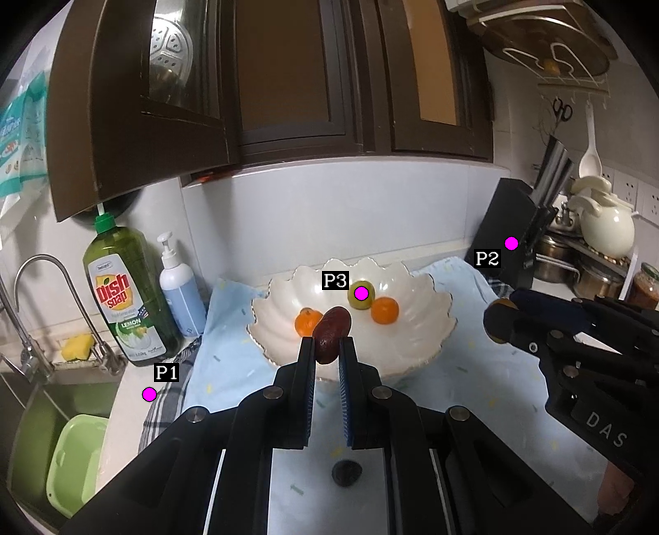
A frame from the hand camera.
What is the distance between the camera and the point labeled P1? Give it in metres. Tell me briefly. 0.281 metres.
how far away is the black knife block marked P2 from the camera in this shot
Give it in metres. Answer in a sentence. I'd say 0.405 metres.
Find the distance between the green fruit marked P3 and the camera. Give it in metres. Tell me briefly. Depth: 0.414 metres.
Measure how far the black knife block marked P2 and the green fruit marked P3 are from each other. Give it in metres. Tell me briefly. Around 0.328 metres.
